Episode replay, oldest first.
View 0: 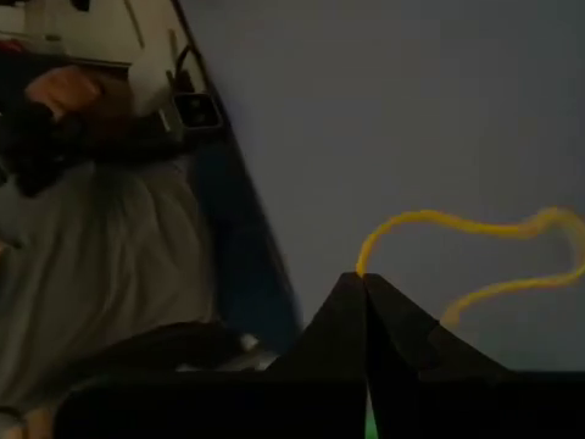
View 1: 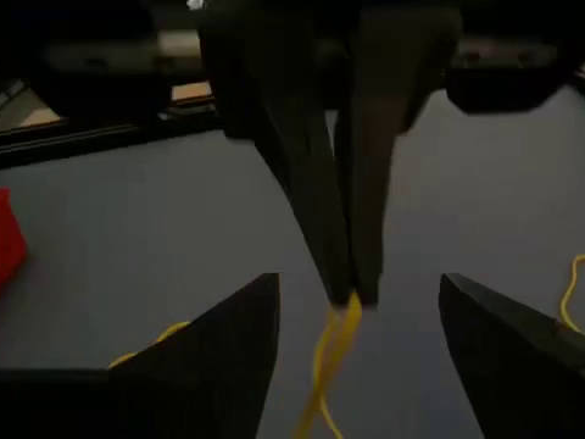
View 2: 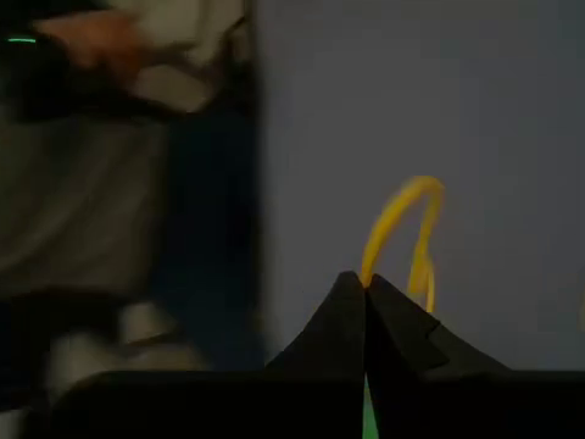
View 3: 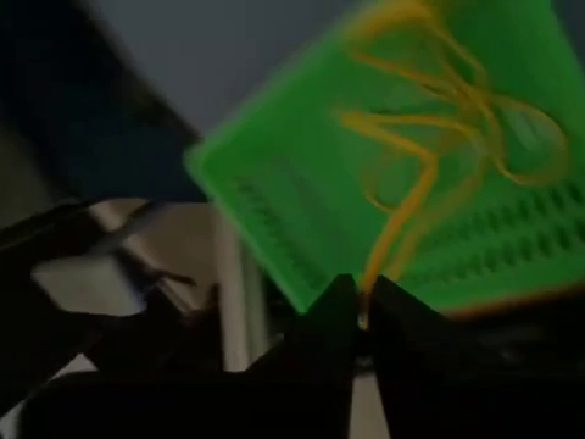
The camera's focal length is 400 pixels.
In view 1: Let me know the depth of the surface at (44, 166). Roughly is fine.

roughly 48 cm

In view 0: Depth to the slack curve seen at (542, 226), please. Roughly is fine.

roughly 19 cm

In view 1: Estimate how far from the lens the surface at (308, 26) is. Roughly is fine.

roughly 10 cm

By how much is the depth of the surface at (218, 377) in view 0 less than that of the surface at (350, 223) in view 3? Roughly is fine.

20 cm

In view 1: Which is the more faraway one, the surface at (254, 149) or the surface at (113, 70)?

the surface at (254, 149)

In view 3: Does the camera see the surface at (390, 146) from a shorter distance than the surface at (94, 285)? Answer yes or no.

yes

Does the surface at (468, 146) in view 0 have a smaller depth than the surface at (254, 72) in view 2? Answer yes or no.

yes

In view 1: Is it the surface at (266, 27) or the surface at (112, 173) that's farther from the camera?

the surface at (112, 173)

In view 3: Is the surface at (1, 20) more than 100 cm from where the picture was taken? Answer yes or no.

no

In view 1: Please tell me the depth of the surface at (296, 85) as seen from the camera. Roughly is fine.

roughly 11 cm

